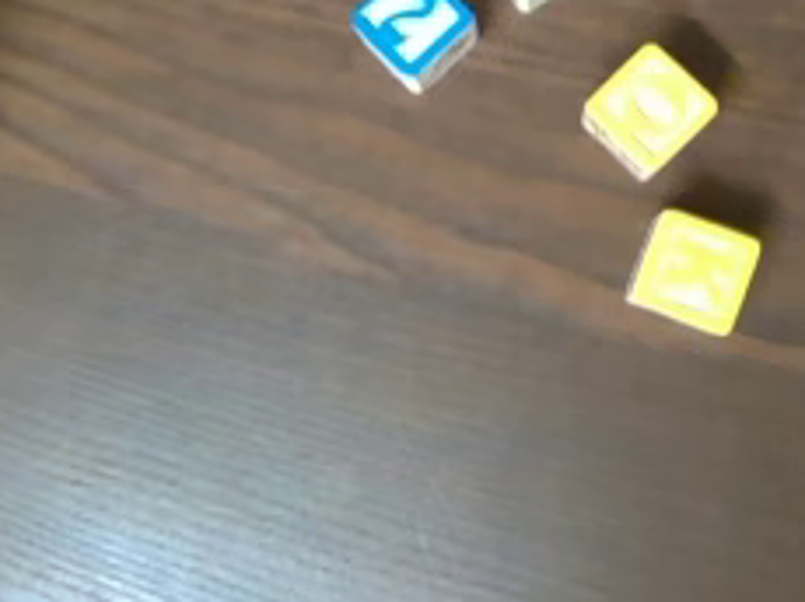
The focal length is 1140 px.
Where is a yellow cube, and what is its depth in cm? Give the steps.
Position in the image: (649, 110)
Endpoints: (609, 150), (685, 73)
Span in the image = √((685 − 609)² + (150 − 73)²) = 108 px
True span ≈ 3.3 cm
Depth = focal length × true span / span in the image = 1140 × 3.3 / 108 = 34.8 cm
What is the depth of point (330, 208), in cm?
39.6
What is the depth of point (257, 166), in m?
0.404
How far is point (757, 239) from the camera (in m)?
0.366
